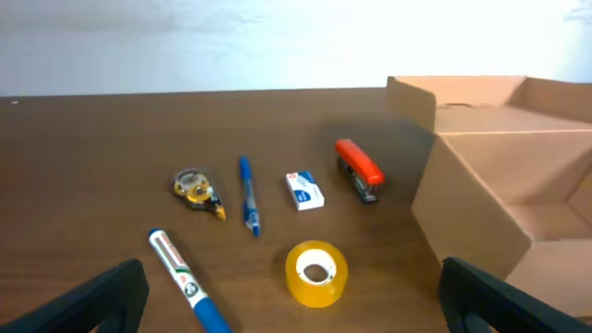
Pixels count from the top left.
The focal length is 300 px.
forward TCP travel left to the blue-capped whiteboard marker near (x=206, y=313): 8.9 centimeters
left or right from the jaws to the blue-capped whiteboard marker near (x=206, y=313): Left
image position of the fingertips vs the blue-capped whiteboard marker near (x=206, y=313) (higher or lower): Higher
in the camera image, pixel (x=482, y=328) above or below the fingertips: Below
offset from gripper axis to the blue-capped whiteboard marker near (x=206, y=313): Left: 7.0 centimeters, down: 13.3 centimeters
